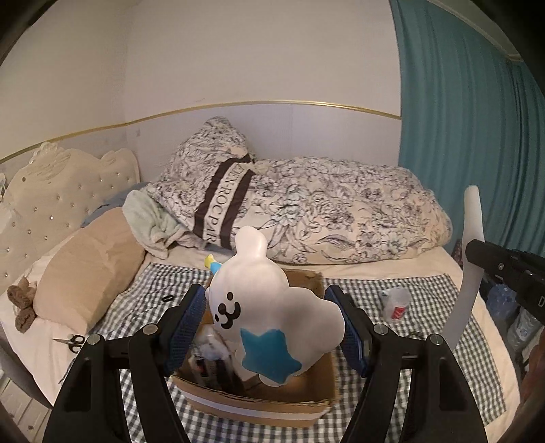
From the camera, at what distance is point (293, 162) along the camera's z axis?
0.890 m

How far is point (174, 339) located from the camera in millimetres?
68

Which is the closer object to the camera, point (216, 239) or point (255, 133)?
point (216, 239)

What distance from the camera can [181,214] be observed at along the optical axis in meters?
0.661

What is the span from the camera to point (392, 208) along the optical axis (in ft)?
2.309

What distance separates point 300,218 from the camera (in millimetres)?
651

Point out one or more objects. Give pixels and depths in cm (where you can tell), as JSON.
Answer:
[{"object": "small clear cup", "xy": [395, 303]}, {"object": "black ring", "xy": [168, 299]}, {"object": "gingham blanket", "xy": [426, 307], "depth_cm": 44.8}]

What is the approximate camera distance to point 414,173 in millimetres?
1169

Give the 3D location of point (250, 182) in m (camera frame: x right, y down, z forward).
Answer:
(-0.047, -0.174, 0.698)

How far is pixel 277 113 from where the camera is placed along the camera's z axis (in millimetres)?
1151

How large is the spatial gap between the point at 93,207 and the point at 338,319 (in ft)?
4.890

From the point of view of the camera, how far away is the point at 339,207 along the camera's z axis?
0.682 meters

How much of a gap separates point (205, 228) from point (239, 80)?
1.061 meters

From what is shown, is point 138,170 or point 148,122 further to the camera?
point 138,170

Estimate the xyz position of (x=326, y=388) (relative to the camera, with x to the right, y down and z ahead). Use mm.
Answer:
(89, 220, 230)

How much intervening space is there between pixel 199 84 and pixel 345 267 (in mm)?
1414

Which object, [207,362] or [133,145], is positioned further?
[133,145]

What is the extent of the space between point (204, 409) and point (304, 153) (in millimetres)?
1321
